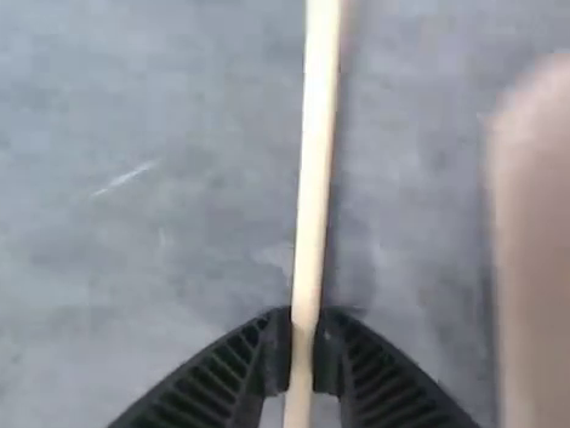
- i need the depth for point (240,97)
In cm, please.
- Roughly 10.0 centimetres.
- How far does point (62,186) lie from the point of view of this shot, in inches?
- About 4.2 inches from the camera.
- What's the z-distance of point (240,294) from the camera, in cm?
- Close to 11.4 centimetres.
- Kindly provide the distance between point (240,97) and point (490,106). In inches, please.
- I'd say 1.8 inches.
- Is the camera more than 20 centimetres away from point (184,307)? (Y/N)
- N
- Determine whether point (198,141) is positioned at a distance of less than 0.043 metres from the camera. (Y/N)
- N
